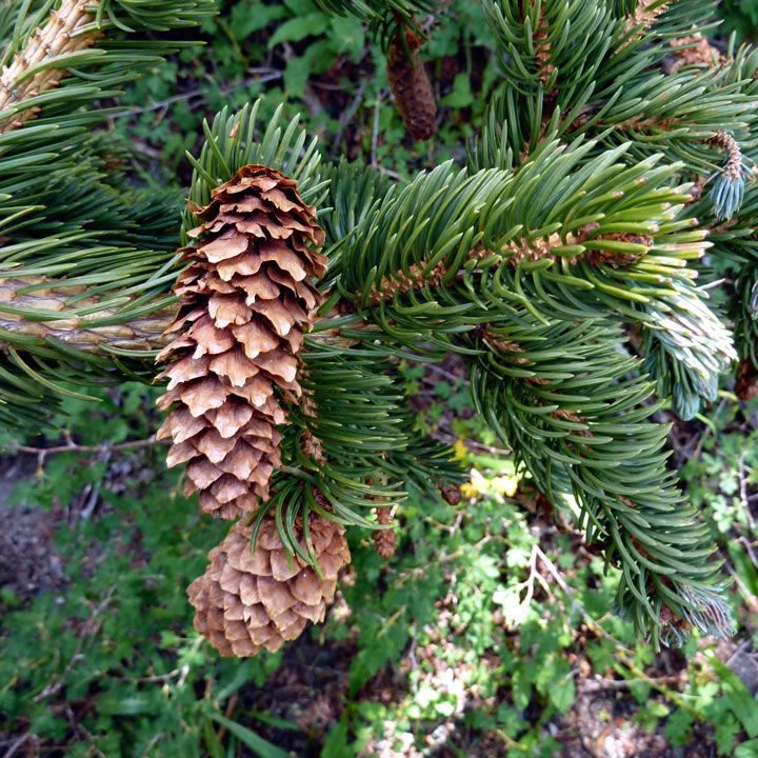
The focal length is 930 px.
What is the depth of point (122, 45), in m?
0.249
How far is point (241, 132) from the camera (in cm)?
22.7
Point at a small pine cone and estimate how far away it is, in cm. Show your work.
Location: (240, 336)
Endpoints: (212, 513), (265, 168)
Size in the image = √((265 − 212)² + (513 − 168)²) = 349 px
Physical size ≈ 8.0 cm
Depth = focal length × physical size / size in the image = 930 × 8.0 / 349 = 21.3 cm
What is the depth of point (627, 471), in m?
0.248
